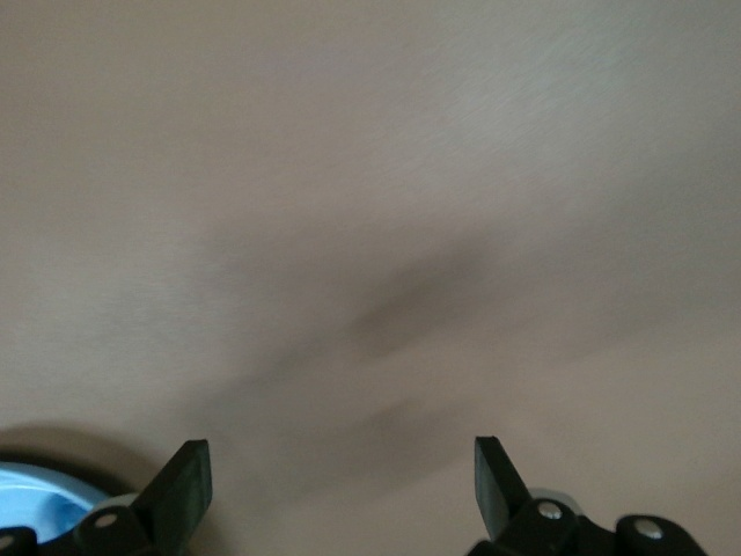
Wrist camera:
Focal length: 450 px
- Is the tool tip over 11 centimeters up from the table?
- no
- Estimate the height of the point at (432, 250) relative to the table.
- 0.0 centimeters
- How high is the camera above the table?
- 20.2 centimeters
